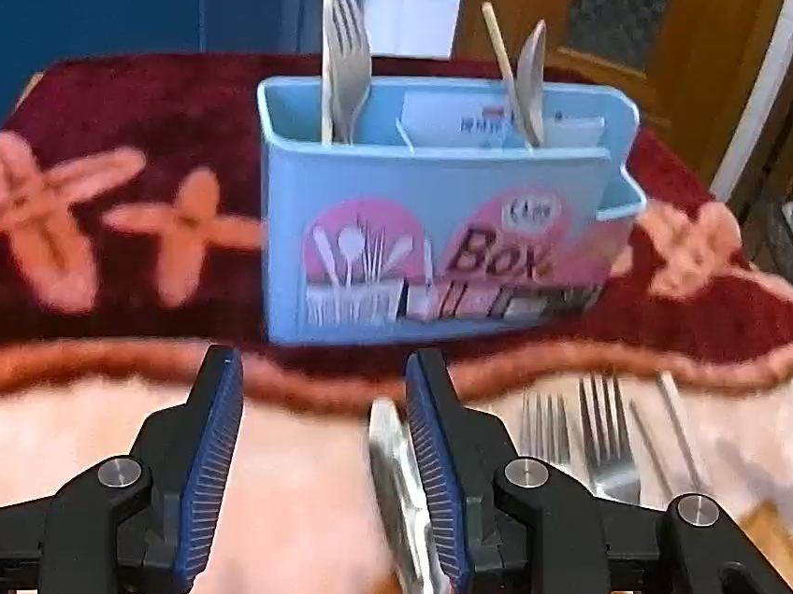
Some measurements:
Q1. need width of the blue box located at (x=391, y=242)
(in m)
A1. 0.126 metres

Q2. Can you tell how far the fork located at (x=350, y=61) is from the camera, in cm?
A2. 24.2 centimetres

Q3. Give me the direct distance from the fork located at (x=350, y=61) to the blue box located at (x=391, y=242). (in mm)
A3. 79 millimetres

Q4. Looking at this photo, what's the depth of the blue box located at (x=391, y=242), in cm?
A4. 23.6 centimetres

